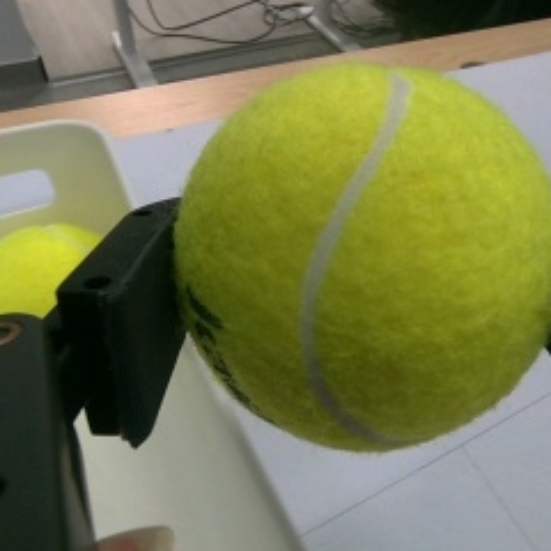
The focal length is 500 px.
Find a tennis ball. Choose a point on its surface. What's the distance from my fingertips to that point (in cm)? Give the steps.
Where the fingertips would meet: at (347, 254), depth ≈ 10.8 cm
Tennis ball: at (370, 235), depth ≈ 5.6 cm
Ahead = object depth - fingertip depth = 5.6 - 10.8 = -5.2 cm
Right of the fingertips ≈ 0.0 cm
Down from the fingertips ≈ 0.0 cm
Distance = √(ahead² + right² + down²) = √((-5.2)² + 0.0² + 0.0²) = 5.2 cm
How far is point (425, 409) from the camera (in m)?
0.064
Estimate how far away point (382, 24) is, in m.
2.192
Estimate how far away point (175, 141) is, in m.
0.375
